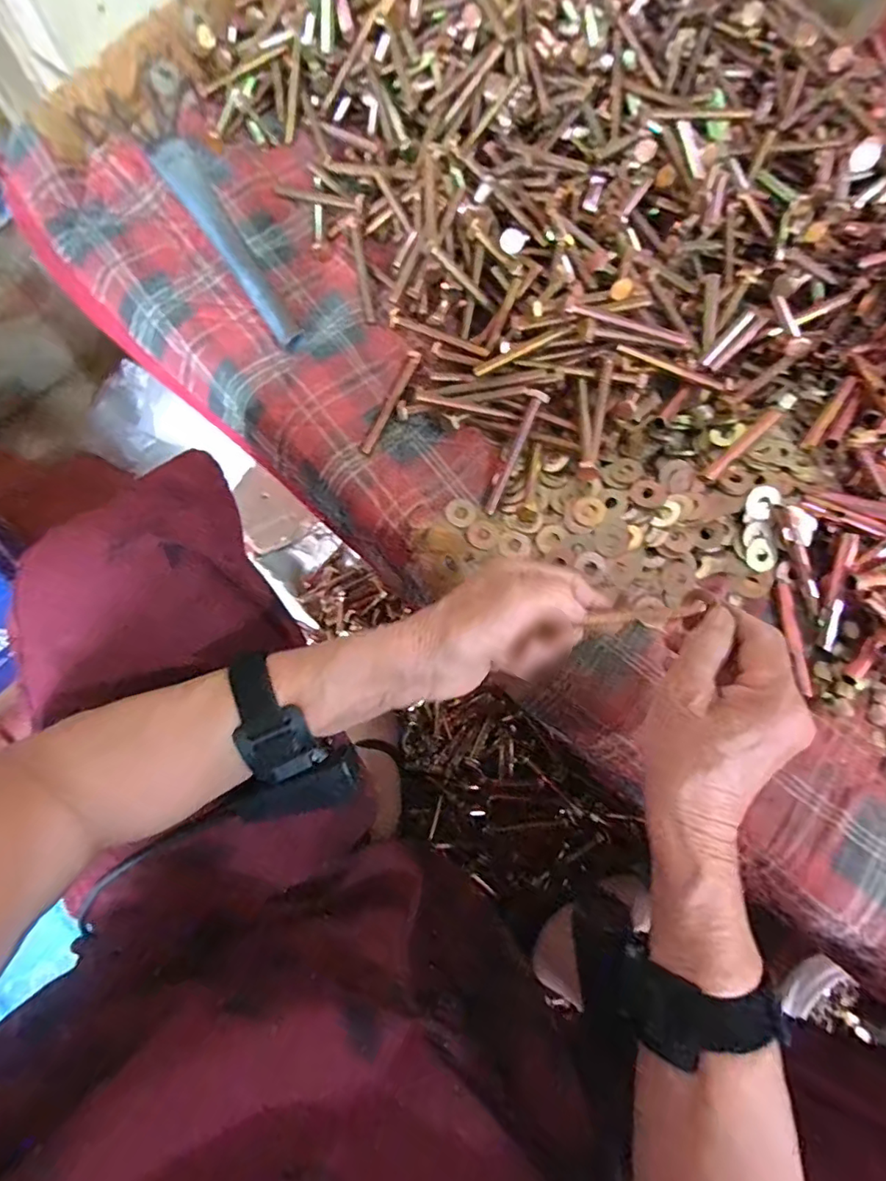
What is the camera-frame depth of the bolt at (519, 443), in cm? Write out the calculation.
Edge pixels: (542, 391), (485, 511)
Real size across the line of sight ≈ 10.6 cm
Size in the image = √((542 − 485)² + (511 − 391)²) = 133 px
Focal length ≈ 540 px
Distance from the camera = focal length × real size / size in the image = 540 × 10.6 / 133 = 43.0 cm
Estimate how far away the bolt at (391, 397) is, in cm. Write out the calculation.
Edge pixels: (417, 351), (364, 455)
Real size across the line of sight ≈ 9.9 cm
Size in the image = √((417 − 364)² + (455 − 351)²) = 117 px
Distance from the camera = focal length × real size / size in the image = 540 × 9.9 / 117 = 45.7 cm
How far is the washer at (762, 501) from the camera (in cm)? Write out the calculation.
Edge pixels: (744, 503), (781, 503)
Real size across the line of sight ≈ 2.8 cm
Size in the image = 781 − 744 = 37 px
Distance from the camera = focal length × real size / size in the image = 540 × 2.8 / 37 = 40.9 cm
